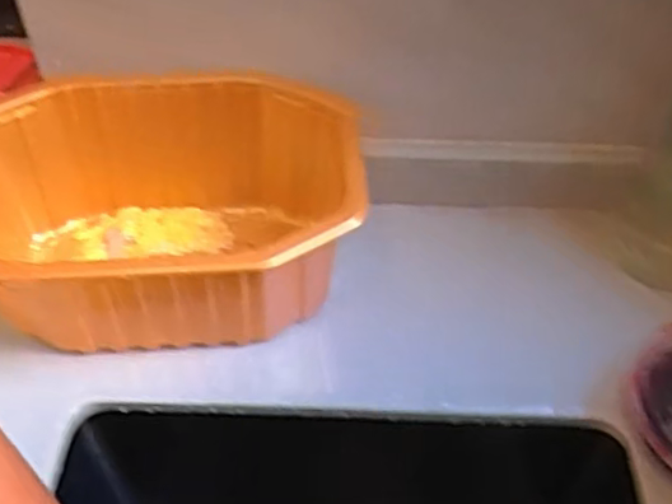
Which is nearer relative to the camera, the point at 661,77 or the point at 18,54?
the point at 661,77

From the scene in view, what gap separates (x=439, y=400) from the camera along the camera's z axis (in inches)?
19.57

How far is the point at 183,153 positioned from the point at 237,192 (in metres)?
0.05

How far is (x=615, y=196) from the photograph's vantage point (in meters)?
0.58

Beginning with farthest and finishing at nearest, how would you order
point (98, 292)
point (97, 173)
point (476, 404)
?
point (97, 173) > point (476, 404) > point (98, 292)

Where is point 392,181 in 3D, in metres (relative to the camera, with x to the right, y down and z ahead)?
(0.043, -0.054, 0.595)

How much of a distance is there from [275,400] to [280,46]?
0.24 meters

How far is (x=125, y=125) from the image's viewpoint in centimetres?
54.7

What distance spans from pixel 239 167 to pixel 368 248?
4.44 inches

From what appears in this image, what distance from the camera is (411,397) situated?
49.7 cm

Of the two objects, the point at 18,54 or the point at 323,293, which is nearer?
the point at 323,293

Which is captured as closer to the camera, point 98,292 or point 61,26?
point 98,292

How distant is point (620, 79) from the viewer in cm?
53.0

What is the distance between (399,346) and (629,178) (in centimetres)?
20.8

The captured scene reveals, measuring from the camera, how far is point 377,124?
0.57 m

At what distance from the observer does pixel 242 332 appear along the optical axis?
51.2 cm

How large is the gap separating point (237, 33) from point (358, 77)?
87 mm

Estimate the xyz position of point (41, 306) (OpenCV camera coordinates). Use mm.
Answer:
(-187, 34, 493)

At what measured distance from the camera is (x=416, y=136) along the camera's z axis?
0.58 metres

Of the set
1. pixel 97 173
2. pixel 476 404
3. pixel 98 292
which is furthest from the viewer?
pixel 97 173

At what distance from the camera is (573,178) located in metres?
0.58

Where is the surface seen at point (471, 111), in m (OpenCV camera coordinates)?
(0.096, -0.100, 0.559)

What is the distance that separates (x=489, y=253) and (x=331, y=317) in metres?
0.14
